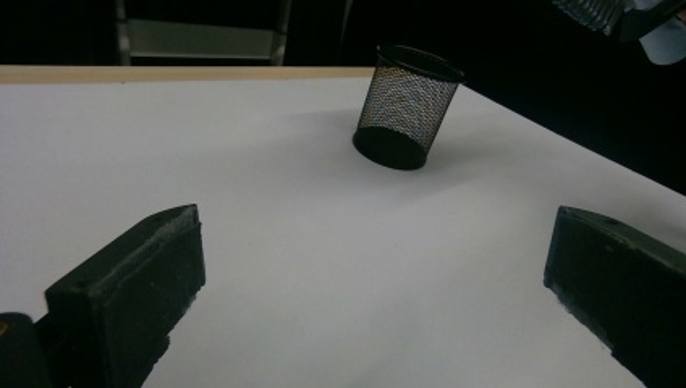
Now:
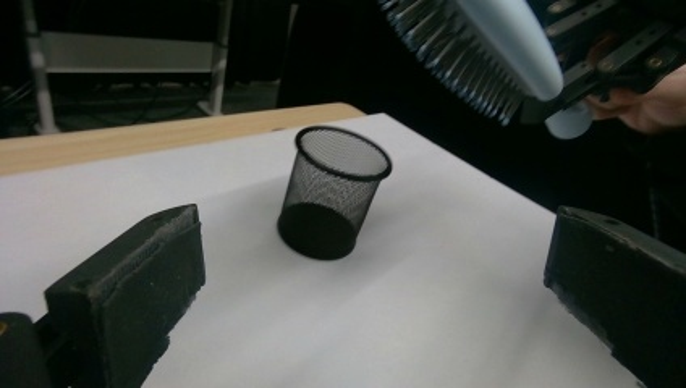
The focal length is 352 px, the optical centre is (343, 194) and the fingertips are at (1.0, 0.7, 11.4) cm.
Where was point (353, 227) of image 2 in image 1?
[423, 147]
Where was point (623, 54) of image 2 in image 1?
out of view
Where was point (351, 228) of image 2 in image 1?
[421, 148]
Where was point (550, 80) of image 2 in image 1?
out of view
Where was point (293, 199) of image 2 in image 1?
[367, 120]
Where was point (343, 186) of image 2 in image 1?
[418, 97]
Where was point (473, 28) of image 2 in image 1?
out of view
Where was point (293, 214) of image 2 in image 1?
[367, 133]
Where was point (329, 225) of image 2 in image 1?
[400, 143]
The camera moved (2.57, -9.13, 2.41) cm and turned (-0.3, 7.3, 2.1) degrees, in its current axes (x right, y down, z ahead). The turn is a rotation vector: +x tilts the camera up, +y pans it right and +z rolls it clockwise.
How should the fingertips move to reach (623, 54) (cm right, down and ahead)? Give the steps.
In image 1: out of view, so can't triangulate
Depth by eye ≈ 19.7 cm
Right of the camera ≈ 15.9 cm
Down from the camera ≈ -7.9 cm
Offset = (right, down, depth) - fingertips = (15.9, -7.9, 19.7) - (1.0, 0.7, 11.4) = (14.9, -8.6, 8.3) cm
If I closed now, would that point be between the fingertips? no
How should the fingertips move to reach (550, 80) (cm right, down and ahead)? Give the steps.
In image 1: out of view, so can't triangulate
Depth by eye ≈ 16.4 cm
Right of the camera ≈ 9.8 cm
Down from the camera ≈ -5.4 cm
Offset = (right, down, depth) - fingertips = (9.8, -5.4, 16.4) - (1.0, 0.7, 11.4) = (8.8, -6.1, 5.0) cm
If I closed now, would that point be between the fingertips? no
